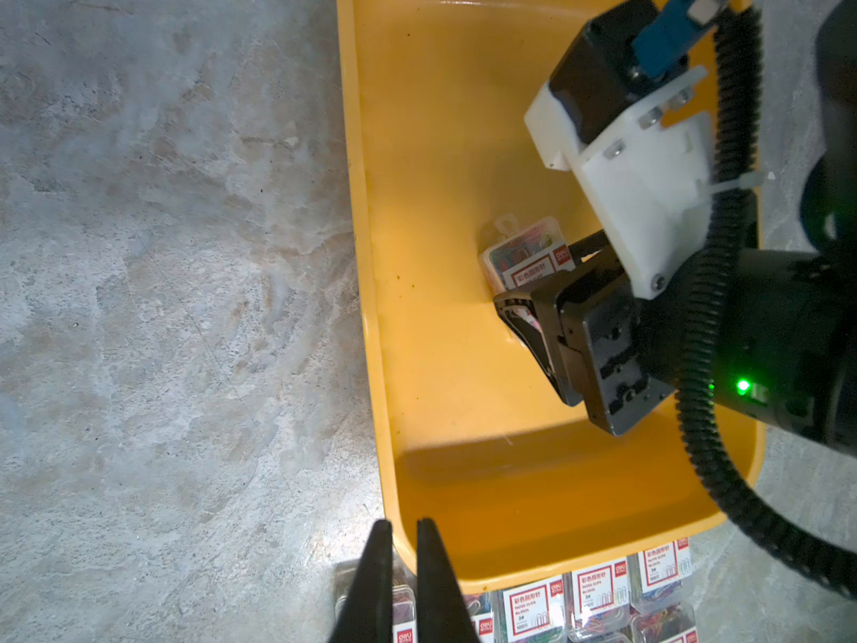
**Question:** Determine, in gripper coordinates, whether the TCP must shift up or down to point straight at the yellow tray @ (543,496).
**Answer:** down

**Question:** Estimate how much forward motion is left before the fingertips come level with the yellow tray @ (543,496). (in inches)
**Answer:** 4.4 inches

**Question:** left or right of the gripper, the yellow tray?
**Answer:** right

